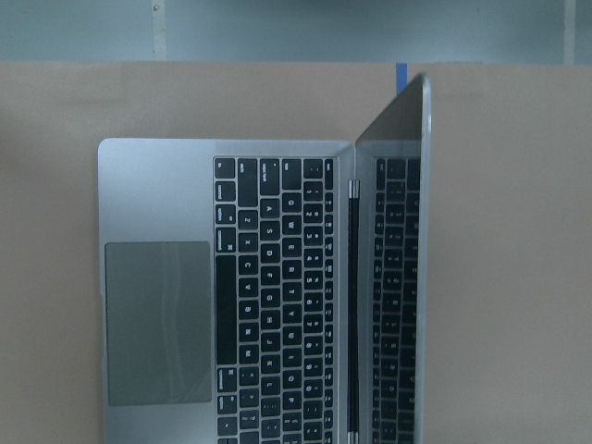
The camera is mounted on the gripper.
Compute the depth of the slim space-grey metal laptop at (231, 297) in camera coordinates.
around 37 cm
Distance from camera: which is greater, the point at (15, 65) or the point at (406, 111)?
the point at (15, 65)
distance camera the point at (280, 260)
around 37 cm
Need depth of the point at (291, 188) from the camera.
around 37 cm
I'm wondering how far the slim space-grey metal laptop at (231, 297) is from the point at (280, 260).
around 5 cm
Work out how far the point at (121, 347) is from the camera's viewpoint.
around 36 cm
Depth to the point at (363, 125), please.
around 38 cm
